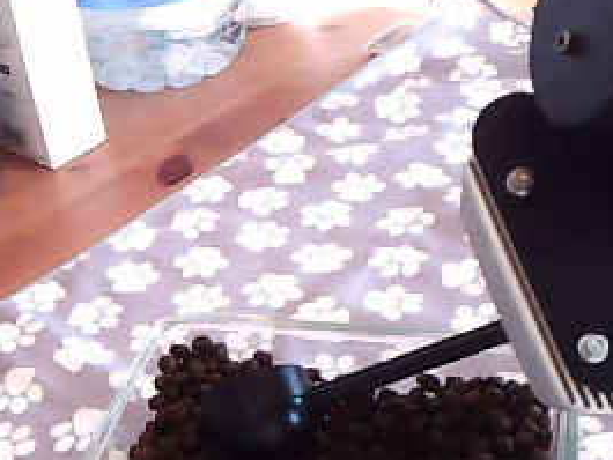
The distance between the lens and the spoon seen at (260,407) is 42.2 cm.
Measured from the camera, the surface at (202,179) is 70.4 cm away.
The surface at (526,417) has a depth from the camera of 42.6 cm.
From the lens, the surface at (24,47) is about 68.8 cm away.
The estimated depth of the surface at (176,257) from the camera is 62.6 cm.
